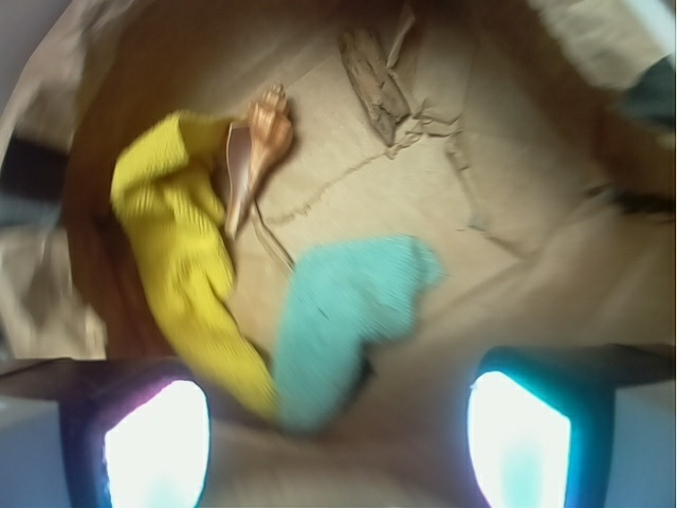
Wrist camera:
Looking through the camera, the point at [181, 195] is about 18 cm away.
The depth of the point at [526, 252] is 18 cm.
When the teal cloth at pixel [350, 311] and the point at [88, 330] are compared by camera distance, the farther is the teal cloth at pixel [350, 311].
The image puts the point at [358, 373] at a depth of 18 cm.
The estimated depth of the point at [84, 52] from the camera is 13 cm.
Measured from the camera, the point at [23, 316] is 12 cm away.
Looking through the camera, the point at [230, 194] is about 20 cm away.
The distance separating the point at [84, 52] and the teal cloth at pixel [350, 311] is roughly 16 cm.
